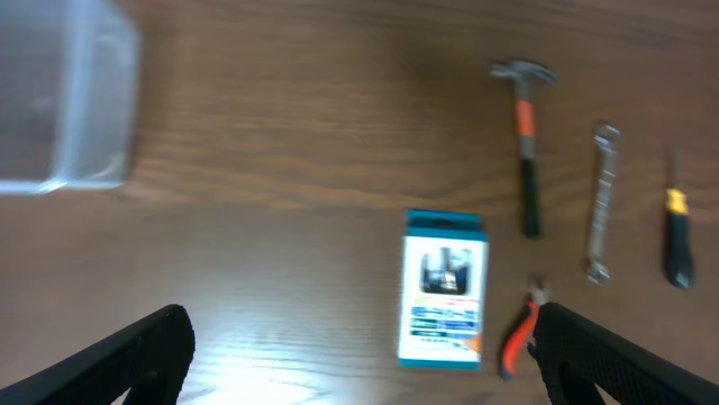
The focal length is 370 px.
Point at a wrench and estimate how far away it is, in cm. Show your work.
Pixel: (604, 133)
Opposite edges: (598, 284), (607, 124)
Apparent size = √((607 - 598)² + (284 - 124)²) = 160 px
True size ≈ 16.9 cm
Depth = focal length × true size / apparent size = 370 × 16.9 / 160 = 39.1 cm
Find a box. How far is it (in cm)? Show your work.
Pixel: (445, 237)
Opposite edges: (438, 367), (448, 213)
Apparent size = √((448 - 438)² + (367 - 213)²) = 154 px
True size ≈ 14.9 cm
Depth = focal length × true size / apparent size = 370 × 14.9 / 154 = 35.8 cm
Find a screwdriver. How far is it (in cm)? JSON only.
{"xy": [677, 254], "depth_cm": 37.0}
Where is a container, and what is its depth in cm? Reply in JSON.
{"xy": [63, 161], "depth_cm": 26.3}
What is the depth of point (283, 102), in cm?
37.2
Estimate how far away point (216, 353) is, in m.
0.36
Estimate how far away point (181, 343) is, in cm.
9.2
